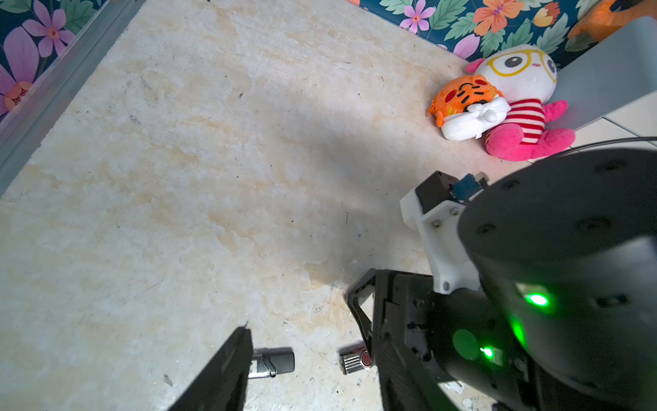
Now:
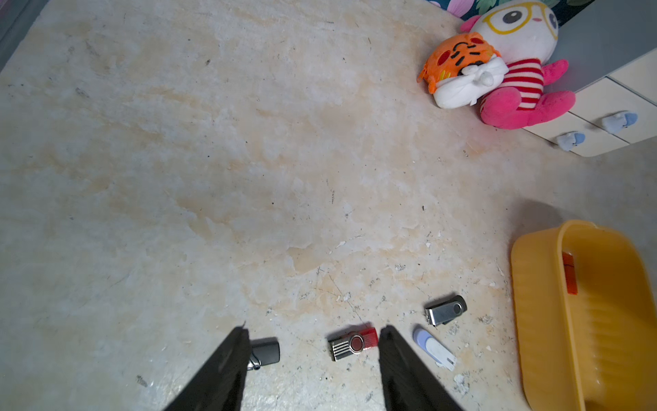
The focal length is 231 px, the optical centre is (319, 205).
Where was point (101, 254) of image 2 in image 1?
[141, 260]
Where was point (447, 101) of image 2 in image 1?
[453, 134]
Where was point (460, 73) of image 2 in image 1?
[465, 110]
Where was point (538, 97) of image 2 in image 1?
[540, 133]
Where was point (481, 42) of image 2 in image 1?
[485, 83]
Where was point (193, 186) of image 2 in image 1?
[223, 203]
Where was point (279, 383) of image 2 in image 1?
[293, 392]
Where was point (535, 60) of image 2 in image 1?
[535, 100]
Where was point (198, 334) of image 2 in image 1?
[220, 339]
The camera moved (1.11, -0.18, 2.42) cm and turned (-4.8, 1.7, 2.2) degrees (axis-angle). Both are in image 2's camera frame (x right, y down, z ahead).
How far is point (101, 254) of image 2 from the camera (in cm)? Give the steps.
In image 1: (141, 260)
Lens distortion: small
Without the rotation = (141, 260) rotated by (4.8, -1.7, -2.2) degrees = (135, 248)
Shift in x = 135 - 101 = 34 px
Pixels from centre = 135 - 319 = -184 px
Depth = (focal length · move right - pixels from centre · move ahead) / shift = (231 · 1.11 - (-184) · 2.42) / 34 = (256.41 - (-445.28)) / 34 = 701.69 / 34 = 20.6 cm
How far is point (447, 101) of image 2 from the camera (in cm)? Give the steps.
In image 1: (453, 134)
Lens distortion: small
Without the rotation = (453, 134) rotated by (4.8, -1.7, -2.2) degrees = (445, 108)
Shift in y = 108 - 101 = 7 px, too small to triangulate
Estimated depth ≈ 33.6 cm
